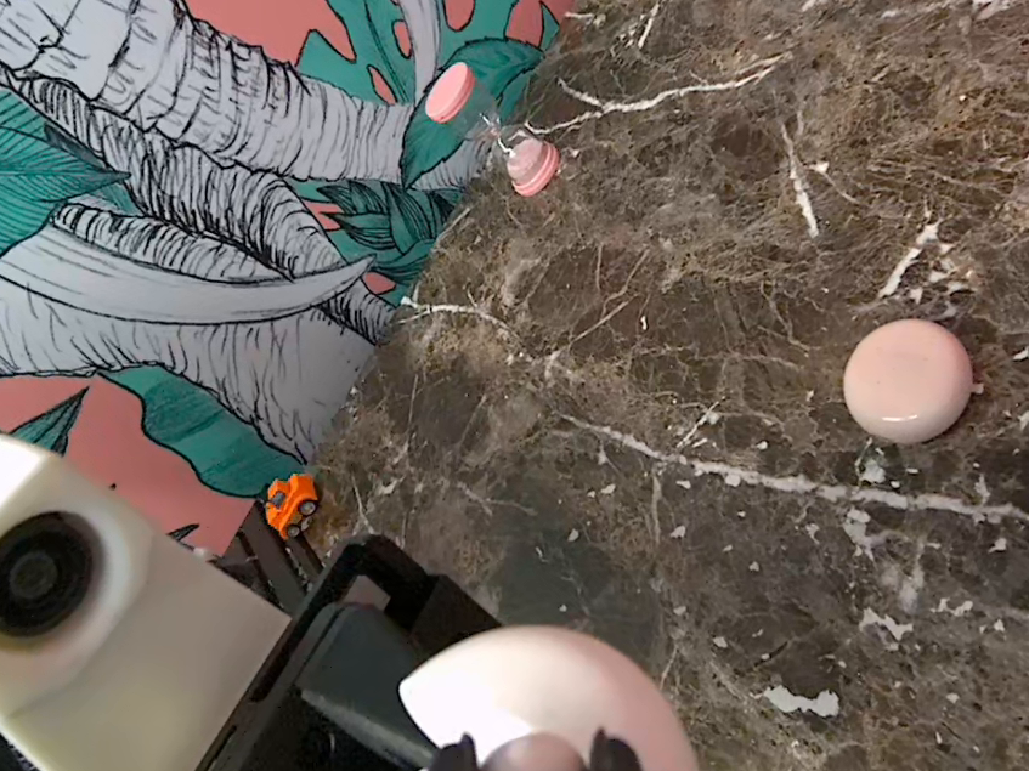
Operator: What would you say the width of the pink round case at (909, 380) is? A rough figure will do.
Robot: Looks like 2 inches.
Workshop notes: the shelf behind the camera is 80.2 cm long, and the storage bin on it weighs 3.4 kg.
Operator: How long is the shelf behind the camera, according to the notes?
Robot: 80.2 cm
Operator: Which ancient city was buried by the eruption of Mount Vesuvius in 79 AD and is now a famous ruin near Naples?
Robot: Pompeii was buried by the eruption of Mount Vesuvius in 79 AD.
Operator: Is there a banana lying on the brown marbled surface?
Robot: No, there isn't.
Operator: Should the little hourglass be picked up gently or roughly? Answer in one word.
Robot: Gently
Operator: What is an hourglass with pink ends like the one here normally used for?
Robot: It is used to time a short period as sand runs from one end to the other.
